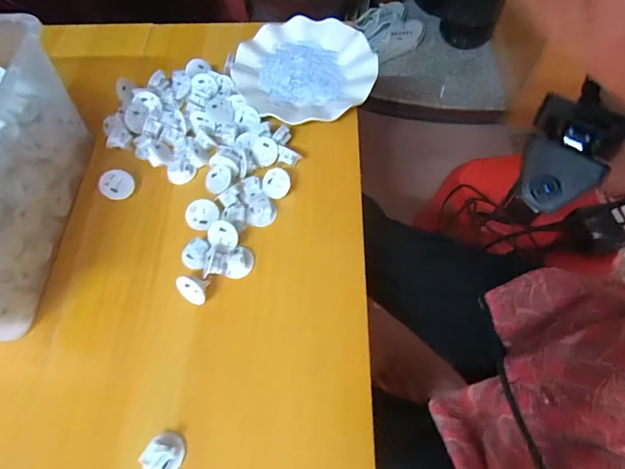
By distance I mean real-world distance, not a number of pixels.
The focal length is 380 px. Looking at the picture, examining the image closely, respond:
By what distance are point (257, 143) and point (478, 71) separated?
91.2 cm

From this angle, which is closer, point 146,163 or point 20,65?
point 20,65

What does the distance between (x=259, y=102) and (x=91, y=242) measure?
0.245 metres

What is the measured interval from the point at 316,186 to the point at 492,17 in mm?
916

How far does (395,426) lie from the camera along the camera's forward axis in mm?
418

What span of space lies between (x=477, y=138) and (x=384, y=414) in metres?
0.863

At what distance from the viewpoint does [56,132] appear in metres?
0.416

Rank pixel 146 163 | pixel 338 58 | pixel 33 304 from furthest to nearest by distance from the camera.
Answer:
pixel 338 58 → pixel 146 163 → pixel 33 304

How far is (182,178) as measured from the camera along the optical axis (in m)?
0.446

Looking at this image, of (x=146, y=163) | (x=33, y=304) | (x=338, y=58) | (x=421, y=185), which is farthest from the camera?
(x=421, y=185)

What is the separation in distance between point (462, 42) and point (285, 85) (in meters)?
0.899

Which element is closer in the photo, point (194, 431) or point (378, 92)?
point (194, 431)

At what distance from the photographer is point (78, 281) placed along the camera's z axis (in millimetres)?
406

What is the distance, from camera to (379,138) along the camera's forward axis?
1.049 m

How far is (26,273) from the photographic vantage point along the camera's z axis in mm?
375

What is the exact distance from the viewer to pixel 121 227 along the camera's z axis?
42.9cm

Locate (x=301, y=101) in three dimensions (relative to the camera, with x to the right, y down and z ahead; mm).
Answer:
(-13, -171, 488)

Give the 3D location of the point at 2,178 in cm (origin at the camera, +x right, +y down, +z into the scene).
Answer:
(-26.2, -4.8, 34.4)

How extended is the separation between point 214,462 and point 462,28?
1.241 metres

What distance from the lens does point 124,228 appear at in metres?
0.429

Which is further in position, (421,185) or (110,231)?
(421,185)

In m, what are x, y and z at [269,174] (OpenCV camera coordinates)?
(-0.046, -0.067, 0.425)

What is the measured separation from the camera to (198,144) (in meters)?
0.449
